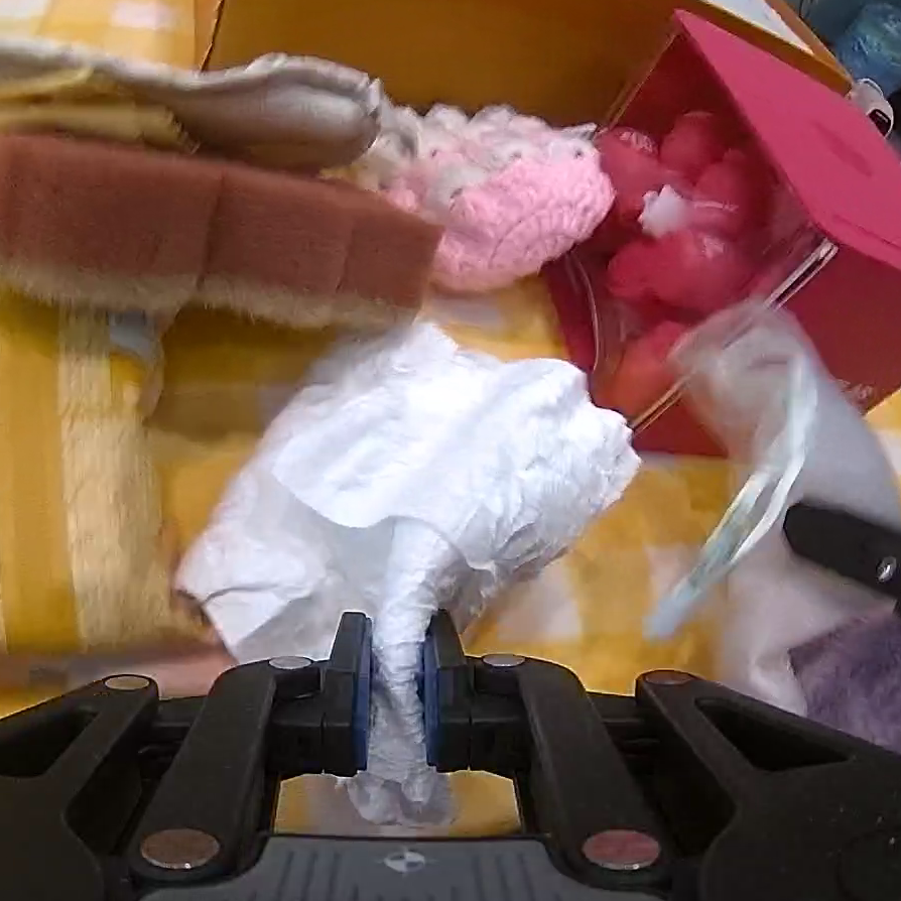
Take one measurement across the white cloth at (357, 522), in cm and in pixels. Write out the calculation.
True span: about 5.6 cm
Edges: (250, 457), (488, 603)
Span in pixels = sqrt((488 - 250)^2 + (603 - 457)^2) = 279 px
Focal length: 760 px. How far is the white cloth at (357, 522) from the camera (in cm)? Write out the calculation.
Distance from the camera = focal length * true span / span in pixels = 760 * 5.6 / 279 = 15.3 cm
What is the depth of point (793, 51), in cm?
25.7
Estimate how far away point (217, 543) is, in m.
0.146
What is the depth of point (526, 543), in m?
0.147
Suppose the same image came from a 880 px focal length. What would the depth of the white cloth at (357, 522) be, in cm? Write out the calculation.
Distance from the camera = focal length * true span / span in pixels = 880 * 5.6 / 279 = 17.7 cm
